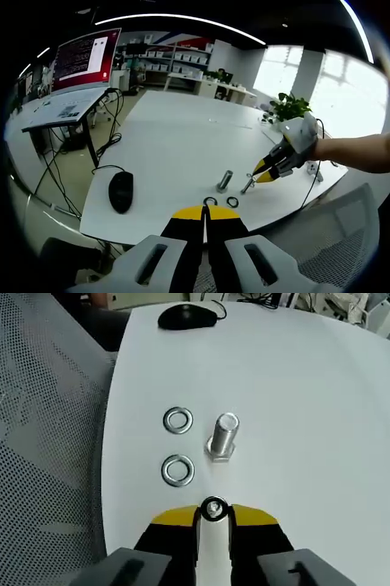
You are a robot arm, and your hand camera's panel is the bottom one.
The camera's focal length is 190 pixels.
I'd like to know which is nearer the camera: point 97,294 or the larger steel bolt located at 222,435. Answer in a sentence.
Between the larger steel bolt located at 222,435 and point 97,294, the nearer to the camera turns out to be the larger steel bolt located at 222,435.
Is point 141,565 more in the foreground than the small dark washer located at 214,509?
Yes
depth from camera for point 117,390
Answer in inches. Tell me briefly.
Measured from the camera, point 117,390 is 9.7 in away.
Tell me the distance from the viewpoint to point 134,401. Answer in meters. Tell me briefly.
Looking through the camera, point 134,401 is about 0.239 m away.
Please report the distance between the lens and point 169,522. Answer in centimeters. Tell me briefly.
The distance from the camera to point 169,522 is 8.6 cm.
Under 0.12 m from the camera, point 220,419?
No
